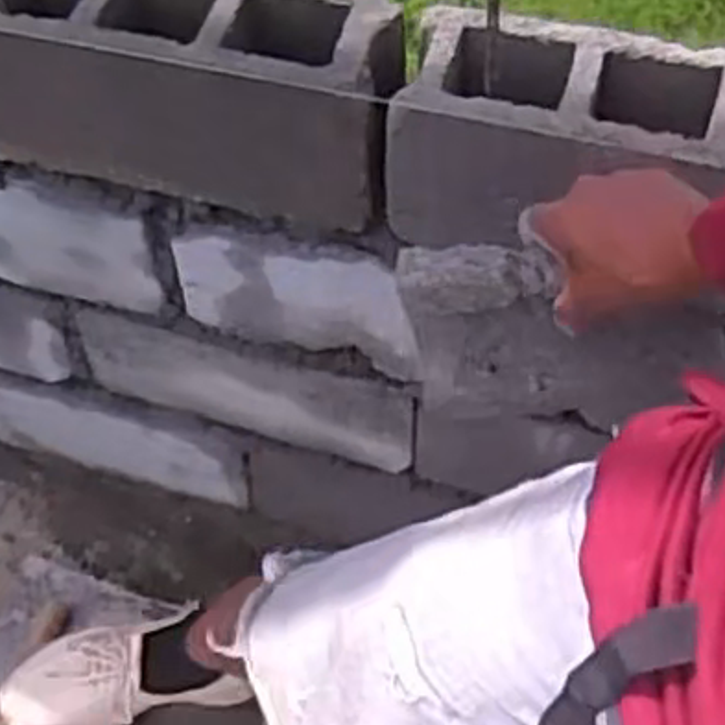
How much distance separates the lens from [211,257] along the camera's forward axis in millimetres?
1218

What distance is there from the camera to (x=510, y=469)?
1454 mm

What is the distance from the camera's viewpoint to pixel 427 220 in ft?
3.473

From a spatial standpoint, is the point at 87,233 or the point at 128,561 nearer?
the point at 87,233

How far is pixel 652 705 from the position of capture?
52.7 centimetres

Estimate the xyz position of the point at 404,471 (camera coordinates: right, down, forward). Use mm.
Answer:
(52, 132, 1491)

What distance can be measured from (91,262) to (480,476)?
536 mm

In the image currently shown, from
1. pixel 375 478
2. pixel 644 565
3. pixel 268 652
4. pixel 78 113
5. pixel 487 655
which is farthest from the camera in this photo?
pixel 375 478

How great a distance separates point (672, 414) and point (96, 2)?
0.685 metres

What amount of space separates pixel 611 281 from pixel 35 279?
2.902ft

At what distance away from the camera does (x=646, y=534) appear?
0.549 m

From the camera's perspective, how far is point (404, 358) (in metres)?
1.259

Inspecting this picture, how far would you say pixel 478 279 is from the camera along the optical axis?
0.738 metres

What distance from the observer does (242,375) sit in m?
1.415

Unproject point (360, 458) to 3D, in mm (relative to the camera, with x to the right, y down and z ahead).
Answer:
(-3, 116, 1475)

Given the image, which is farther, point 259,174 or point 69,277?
point 69,277

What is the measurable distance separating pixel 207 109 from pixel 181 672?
610 millimetres

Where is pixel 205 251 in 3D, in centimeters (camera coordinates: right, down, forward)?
(-16.2, -11.5, 121.3)

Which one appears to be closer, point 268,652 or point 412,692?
point 412,692

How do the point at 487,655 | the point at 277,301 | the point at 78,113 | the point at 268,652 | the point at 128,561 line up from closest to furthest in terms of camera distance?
the point at 487,655
the point at 268,652
the point at 78,113
the point at 277,301
the point at 128,561

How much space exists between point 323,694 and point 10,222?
72.1 cm

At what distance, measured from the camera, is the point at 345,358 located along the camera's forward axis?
1.304 meters

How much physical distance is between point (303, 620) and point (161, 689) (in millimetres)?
536
